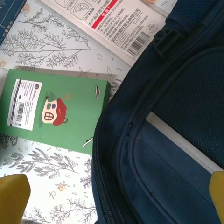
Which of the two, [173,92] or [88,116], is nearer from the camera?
[173,92]

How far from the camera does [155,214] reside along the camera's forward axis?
0.171m

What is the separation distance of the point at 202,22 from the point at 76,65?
0.159 metres

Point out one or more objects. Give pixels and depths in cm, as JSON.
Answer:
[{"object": "green notebook", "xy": [50, 109], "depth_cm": 23.1}]

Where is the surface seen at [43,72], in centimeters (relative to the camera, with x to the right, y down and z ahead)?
(-9.7, -5.6, 26.0)

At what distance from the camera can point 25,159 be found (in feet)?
0.825

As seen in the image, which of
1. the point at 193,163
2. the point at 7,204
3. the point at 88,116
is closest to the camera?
the point at 7,204

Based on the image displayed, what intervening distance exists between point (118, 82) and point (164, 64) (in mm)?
70

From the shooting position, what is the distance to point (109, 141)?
0.194 metres

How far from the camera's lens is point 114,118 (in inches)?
7.60

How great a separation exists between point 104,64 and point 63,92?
65mm

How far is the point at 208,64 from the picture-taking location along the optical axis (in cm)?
16.7

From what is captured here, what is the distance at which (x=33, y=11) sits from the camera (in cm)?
27.4

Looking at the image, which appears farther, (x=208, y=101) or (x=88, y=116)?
(x=88, y=116)

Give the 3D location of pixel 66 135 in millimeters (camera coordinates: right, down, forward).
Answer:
(-55, 29, 224)

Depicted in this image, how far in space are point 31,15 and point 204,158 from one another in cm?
29.8

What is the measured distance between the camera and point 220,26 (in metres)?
0.175

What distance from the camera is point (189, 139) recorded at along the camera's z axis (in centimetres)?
16.4
